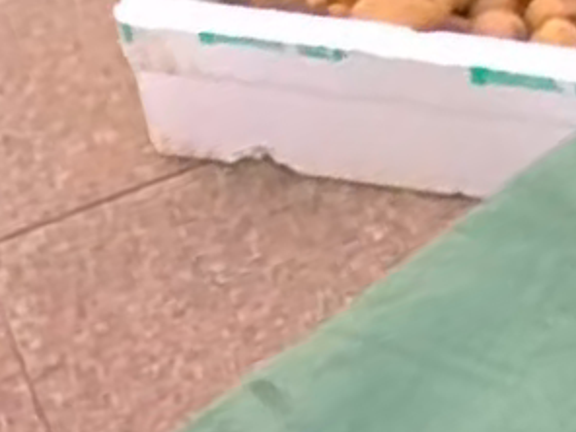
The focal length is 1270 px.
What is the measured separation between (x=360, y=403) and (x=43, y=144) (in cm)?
75.7

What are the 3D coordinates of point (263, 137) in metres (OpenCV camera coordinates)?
(-0.020, -0.065, 1.067)

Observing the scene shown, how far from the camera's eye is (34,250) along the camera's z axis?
1051 millimetres

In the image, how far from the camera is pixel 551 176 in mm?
439

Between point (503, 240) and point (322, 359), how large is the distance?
78mm

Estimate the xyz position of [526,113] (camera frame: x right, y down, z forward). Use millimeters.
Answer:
(175, -75, 929)

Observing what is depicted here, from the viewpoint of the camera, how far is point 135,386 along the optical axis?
3.094ft

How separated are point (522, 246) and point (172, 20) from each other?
1.987ft

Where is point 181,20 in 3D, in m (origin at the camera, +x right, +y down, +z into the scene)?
(-0.080, -0.149, 0.995)

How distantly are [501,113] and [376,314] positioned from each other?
0.512 metres

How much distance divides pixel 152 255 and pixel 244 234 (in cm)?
7.5

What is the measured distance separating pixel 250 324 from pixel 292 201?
134 mm

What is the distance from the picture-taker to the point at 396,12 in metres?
1.036

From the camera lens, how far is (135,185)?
3.574 feet

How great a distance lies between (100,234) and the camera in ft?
3.474

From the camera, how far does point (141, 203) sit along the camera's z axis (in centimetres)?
107.6

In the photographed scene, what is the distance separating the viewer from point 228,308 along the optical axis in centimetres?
98.4

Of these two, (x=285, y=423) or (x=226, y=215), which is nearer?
(x=285, y=423)

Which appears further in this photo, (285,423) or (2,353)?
(2,353)

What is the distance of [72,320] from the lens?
3.250 feet
